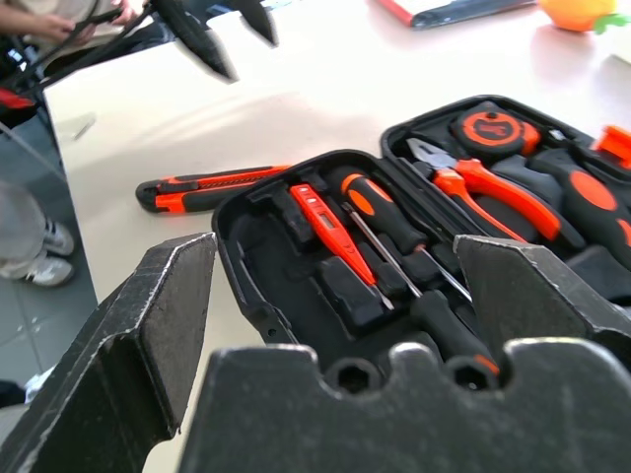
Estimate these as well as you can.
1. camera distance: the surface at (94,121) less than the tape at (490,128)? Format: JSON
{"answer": false}
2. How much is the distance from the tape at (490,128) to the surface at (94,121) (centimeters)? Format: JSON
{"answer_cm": 39.1}
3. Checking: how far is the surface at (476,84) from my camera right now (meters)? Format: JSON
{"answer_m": 0.370}
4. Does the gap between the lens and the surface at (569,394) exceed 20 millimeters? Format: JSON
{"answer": true}
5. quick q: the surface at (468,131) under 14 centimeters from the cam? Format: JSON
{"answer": false}
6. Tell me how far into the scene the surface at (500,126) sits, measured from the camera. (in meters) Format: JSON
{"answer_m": 0.303}
